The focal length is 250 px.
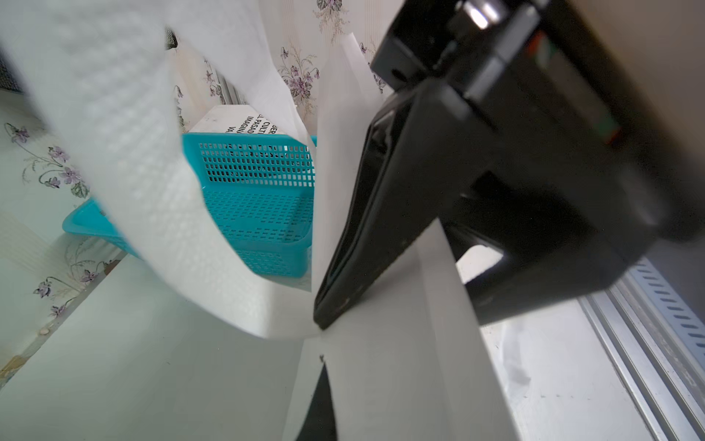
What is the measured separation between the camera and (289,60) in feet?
2.219

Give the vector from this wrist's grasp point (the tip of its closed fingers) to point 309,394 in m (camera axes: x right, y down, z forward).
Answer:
(-0.039, 0.117, 0.154)

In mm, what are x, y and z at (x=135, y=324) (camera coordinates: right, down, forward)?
(-286, 135, 332)

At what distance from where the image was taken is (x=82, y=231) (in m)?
0.308

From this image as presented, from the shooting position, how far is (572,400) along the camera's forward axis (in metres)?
0.260

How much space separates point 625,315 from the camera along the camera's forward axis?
12.57 inches

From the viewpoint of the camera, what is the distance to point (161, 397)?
0.892ft

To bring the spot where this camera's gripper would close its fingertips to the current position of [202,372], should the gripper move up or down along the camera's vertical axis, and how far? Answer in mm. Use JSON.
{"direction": "down", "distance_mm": 119}

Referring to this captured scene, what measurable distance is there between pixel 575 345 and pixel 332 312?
1.200 feet

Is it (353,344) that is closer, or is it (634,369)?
(353,344)

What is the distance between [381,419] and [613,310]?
438 mm

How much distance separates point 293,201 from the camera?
0.494 meters

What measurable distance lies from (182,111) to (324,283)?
0.684 metres

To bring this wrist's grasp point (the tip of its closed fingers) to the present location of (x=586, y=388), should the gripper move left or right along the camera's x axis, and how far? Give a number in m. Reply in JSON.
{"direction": "right", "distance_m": 0.258}

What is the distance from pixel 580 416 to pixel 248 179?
58.5 cm

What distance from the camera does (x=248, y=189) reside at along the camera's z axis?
0.523m

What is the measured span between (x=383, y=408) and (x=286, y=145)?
1.518 feet

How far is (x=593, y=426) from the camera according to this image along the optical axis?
9.65 inches

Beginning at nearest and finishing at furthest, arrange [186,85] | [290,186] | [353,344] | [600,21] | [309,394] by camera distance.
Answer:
[600,21] < [353,344] < [309,394] < [290,186] < [186,85]

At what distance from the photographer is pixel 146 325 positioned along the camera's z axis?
0.331 meters

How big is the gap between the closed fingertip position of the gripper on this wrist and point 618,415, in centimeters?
34.5

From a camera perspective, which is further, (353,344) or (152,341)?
(152,341)

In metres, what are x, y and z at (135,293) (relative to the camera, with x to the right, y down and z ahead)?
(-0.314, 0.106, 0.364)

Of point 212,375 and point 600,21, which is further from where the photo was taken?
point 212,375

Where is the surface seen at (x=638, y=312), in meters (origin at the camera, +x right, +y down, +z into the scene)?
(0.378, 0.116, 0.320)

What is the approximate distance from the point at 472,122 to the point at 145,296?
465 mm

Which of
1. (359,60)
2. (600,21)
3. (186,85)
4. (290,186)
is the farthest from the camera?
(186,85)
